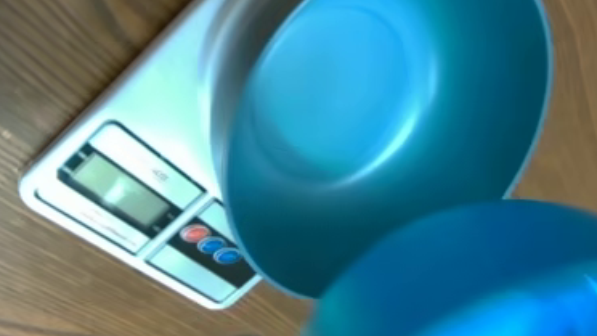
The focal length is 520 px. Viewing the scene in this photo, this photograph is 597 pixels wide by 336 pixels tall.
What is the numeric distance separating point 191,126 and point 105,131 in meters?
0.041

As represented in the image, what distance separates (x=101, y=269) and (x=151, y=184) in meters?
0.070

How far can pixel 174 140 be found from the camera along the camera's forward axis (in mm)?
262

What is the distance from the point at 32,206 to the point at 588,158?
470mm

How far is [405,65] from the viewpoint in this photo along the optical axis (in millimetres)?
283

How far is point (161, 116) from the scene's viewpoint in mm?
254

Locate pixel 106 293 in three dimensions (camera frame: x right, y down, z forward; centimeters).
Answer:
(-11.4, 7.5, 31.0)

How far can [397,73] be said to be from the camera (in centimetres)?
28.4

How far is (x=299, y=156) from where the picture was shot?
284 millimetres

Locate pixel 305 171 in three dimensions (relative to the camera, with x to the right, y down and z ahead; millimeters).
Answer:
(4, 2, 288)

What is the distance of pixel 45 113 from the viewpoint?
9.82 inches

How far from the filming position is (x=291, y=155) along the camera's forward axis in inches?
11.03

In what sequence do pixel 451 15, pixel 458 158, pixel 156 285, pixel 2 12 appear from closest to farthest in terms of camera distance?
pixel 2 12 < pixel 451 15 < pixel 458 158 < pixel 156 285

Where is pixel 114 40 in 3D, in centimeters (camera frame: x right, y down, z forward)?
(-8.7, -6.0, 24.9)

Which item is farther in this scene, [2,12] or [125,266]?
[125,266]

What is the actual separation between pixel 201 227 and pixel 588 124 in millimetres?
366

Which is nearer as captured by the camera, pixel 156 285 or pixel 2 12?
pixel 2 12

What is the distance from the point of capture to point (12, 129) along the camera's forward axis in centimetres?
24.5

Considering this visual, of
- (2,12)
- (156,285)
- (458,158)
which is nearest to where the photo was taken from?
(2,12)

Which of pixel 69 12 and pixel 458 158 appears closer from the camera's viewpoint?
pixel 69 12

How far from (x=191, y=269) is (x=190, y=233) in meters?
0.027

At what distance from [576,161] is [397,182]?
27.1cm

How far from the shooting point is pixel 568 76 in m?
0.422
